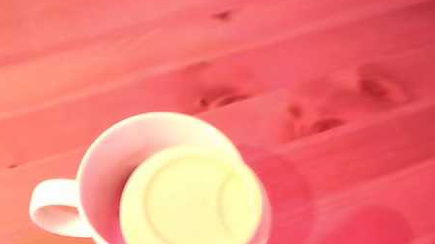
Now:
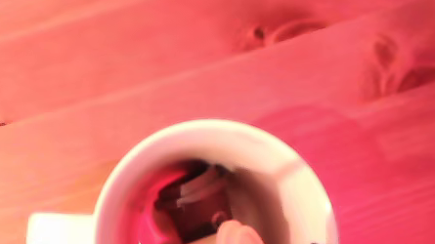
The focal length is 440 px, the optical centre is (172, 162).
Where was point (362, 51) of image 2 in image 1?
[279, 110]
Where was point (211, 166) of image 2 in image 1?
hidden
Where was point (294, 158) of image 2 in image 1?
[214, 131]
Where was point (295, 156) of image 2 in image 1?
[214, 130]
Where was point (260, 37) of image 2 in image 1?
[205, 104]
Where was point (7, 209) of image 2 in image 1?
[12, 225]
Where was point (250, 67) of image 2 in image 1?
hidden
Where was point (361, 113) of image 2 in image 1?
[283, 149]
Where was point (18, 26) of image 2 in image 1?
[31, 104]
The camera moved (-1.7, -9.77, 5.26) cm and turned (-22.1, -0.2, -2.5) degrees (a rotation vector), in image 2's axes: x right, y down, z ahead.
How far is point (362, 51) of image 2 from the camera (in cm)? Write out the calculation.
Same point in image 1: (279, 110)
Lens distortion: small
Without the rotation = (279, 110) rotated by (22.1, 0.2, 2.5) degrees = (301, -75)
Disparity in y = -75 - 51 = -126 px
Pixels from centre = -75 - 162 = -237 px
Depth = (focal length * move down - pixels from centre * move ahead) / disparity = (440 * (-9.77) - (-237) * 5.26) / (-126) = (-4298.8 - (-1246.62)) / (-126) = -3052.18 / (-126) = 24.2 cm
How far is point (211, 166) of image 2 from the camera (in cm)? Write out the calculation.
Same point in image 1: hidden, so can't triangulate
Estimated depth ≈ 19.4 cm
